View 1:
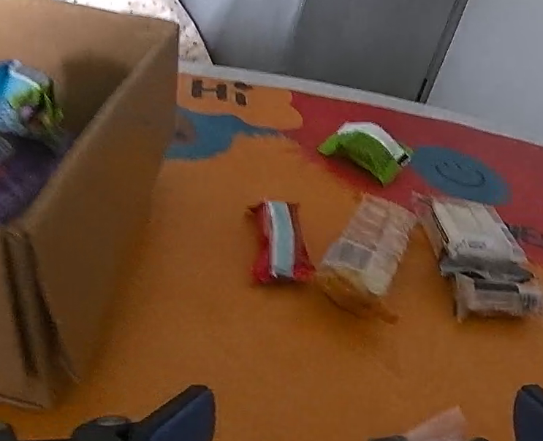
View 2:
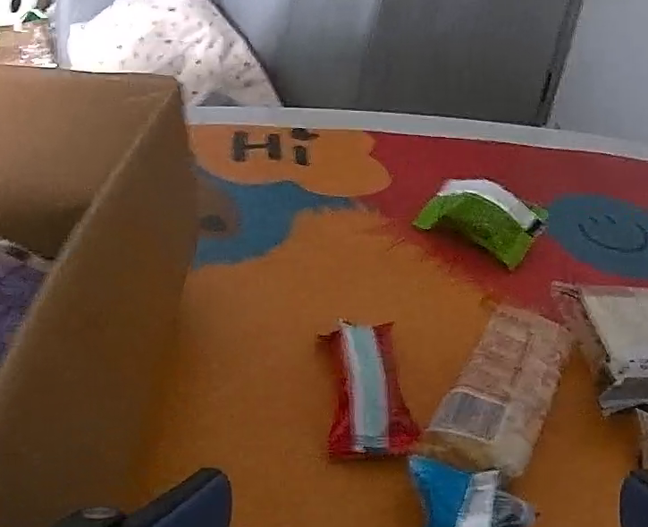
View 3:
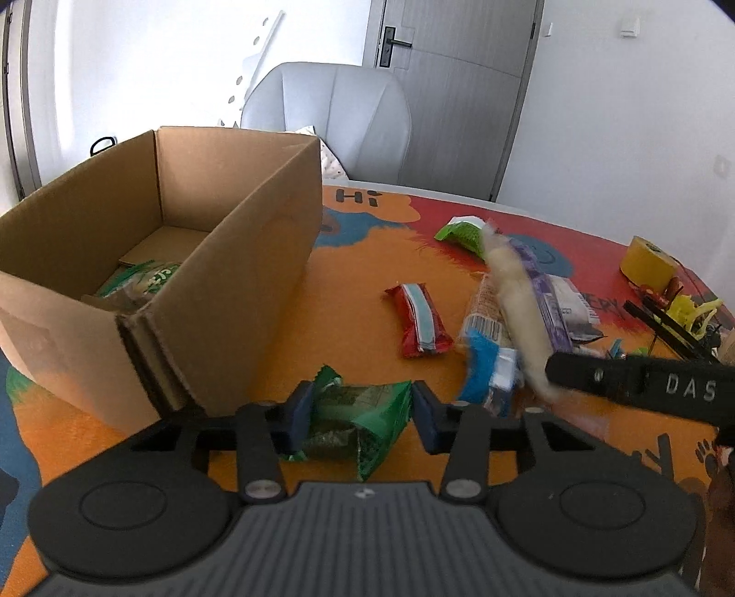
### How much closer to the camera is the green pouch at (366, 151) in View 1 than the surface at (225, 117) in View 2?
6.4 cm

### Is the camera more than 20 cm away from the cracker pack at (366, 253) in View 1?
Yes

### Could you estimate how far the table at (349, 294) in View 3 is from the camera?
25.9 cm

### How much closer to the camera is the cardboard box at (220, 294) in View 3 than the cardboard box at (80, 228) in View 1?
7.4 cm

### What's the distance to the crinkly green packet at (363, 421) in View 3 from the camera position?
12.2 cm

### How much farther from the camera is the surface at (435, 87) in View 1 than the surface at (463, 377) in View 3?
184.4 cm

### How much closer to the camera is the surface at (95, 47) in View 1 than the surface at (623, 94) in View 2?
122.7 cm

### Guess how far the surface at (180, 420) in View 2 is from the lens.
25.5 cm

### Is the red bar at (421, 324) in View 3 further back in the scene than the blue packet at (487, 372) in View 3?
Yes

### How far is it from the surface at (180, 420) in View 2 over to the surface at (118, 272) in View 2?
8.1 cm

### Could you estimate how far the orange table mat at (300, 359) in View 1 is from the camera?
26.2 cm

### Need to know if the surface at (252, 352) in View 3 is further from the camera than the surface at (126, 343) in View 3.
Yes

